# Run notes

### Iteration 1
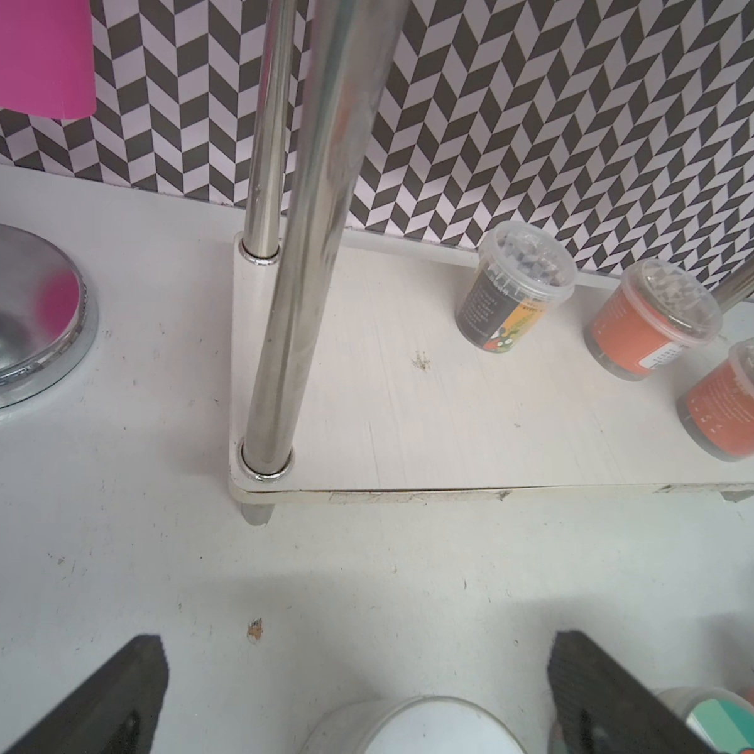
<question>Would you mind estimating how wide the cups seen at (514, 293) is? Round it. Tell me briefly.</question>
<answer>Looks like 6 centimeters.</answer>

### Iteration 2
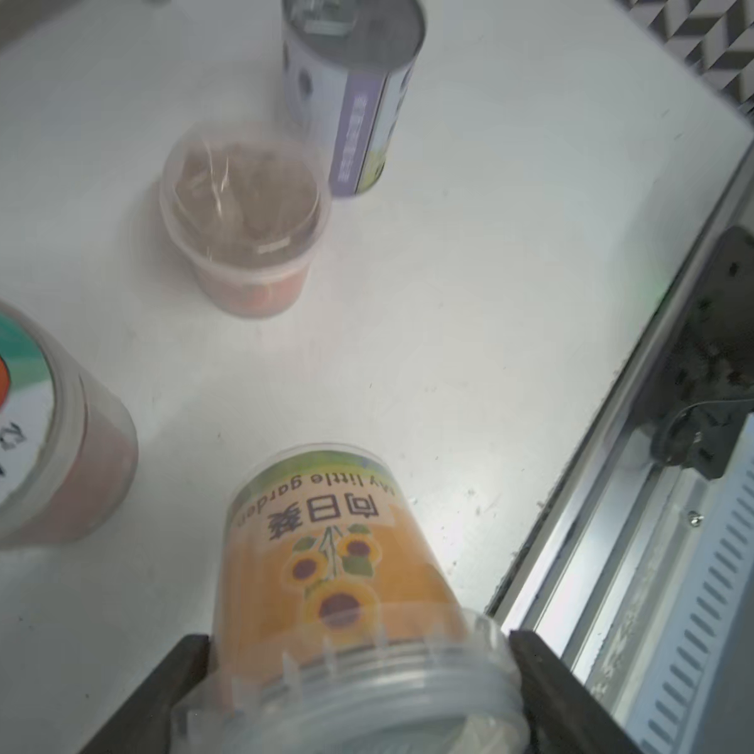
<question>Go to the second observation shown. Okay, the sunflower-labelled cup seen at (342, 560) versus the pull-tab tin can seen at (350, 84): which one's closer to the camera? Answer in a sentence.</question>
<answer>The sunflower-labelled cup is the nearer one.</answer>
